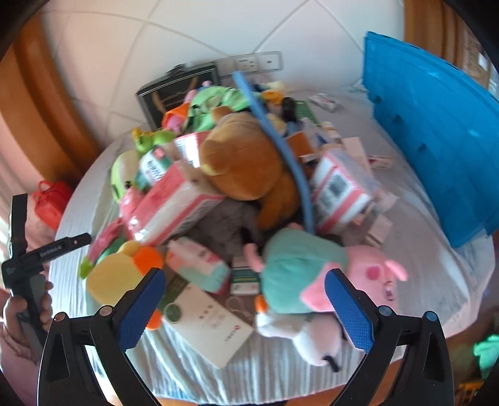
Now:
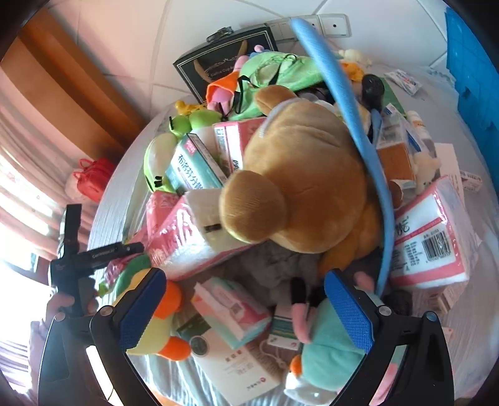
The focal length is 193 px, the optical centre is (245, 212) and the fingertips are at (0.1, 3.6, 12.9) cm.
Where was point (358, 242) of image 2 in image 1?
[283, 197]
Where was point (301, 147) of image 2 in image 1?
[239, 130]
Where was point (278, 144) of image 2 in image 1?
[227, 130]
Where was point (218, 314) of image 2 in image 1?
[190, 263]
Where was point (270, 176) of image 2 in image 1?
[223, 143]
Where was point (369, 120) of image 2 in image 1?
[285, 128]
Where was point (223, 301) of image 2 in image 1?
[193, 251]
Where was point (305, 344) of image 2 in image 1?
[262, 271]
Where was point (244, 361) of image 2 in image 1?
[216, 314]
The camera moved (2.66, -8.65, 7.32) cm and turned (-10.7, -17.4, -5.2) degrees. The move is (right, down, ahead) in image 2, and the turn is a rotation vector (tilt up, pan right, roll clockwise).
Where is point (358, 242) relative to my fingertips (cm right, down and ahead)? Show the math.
Same point in image 1: (283, 197)
Lens distortion: too large to triangulate
Depth by eye: about 15.6 cm
Right of the camera: about 10.5 cm
Down from the camera: about 2.8 cm
From the fingertips = (right, down, depth) - fingertips = (10.5, 2.8, 15.6) - (0.1, 3.6, 12.9) = (10.4, -0.8, 2.7) cm
Would closing now pinch that exact spot? no
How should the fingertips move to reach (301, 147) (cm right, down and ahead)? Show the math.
Same point in image 1: (239, 130)
Lens distortion: too large to triangulate
Depth by eye: about 11.0 cm
Right of the camera: about 3.4 cm
Down from the camera: about -4.0 cm
From the fingertips = (right, down, depth) - fingertips = (3.4, -4.0, 11.0) - (0.1, 3.6, 12.9) = (3.3, -7.6, -1.9) cm
Would closing now pinch that exact spot? no
